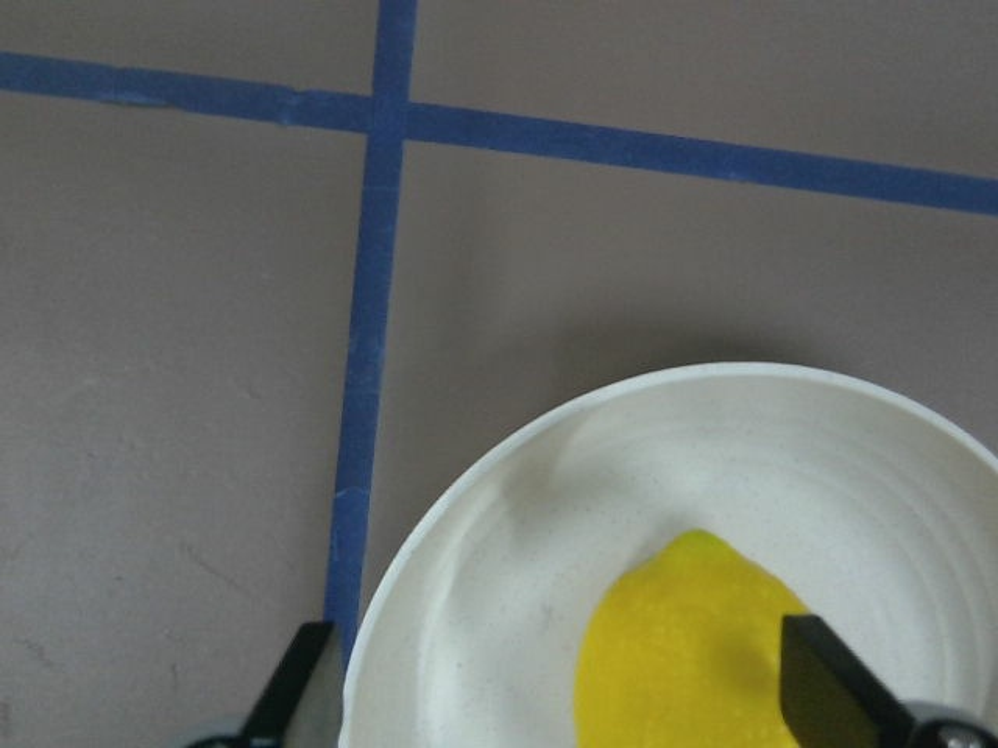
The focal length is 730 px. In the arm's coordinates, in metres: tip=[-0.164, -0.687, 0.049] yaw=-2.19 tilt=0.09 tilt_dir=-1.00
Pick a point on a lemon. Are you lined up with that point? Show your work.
Lemon: at (677, 670)
Going straight down, the gripper lands at: (540, 576)
Offset right in the image ≈ 0.030 m
Offset up in the image ≈ -0.013 m
Image right, in the arm's axes = (cos(yaw), sin(yaw)) = (cos(-2.19), sin(-2.19)) = (-0.580, -0.814)
Image up, in the arm's axes = (-sin(yaw), cos(yaw)) = (0.814, -0.580)
Move = offset right × image right + offset up × image up = 0.030 × (-0.580, -0.814) + (-0.013) × (0.814, -0.580) = (-0.028, -0.017) m
Target = tip + move = (-0.164, -0.687) + (-0.028, -0.017) = (-0.192, -0.704) m
Distance to move = √((-0.028)² + (-0.017)²) = 0.033 m
Lined up (within 0.02 m)? 0.033 ≥ 0.02, so no
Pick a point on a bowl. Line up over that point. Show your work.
Bowl: at (836, 482)
Going straight down, the gripper lands at: (540, 576)
Offset right in the image ≈ 0.082 m
Offset up in the image ≈ 0.025 m
Image right, in the arm's axes = (cos(yaw), sin(yaw)) = (cos(-2.19), sin(-2.19)) = (-0.580, -0.814)
Image up, in the arm's axes = (-sin(yaw), cos(yaw)) = (0.814, -0.580)
Move = offset right × image right + offset up × image up = 0.082 × (-0.580, -0.814) + 0.025 × (0.814, -0.580) = (-0.027, -0.081) m
Target = tip + move = (-0.164, -0.687) + (-0.027, -0.081) = (-0.191, -0.768) m
Distance to move = √((-0.027)² + (-0.081)²) = 0.085 m
Lined up before the move (within 0.02 m)? 0.085 ≥ 0.02, so no
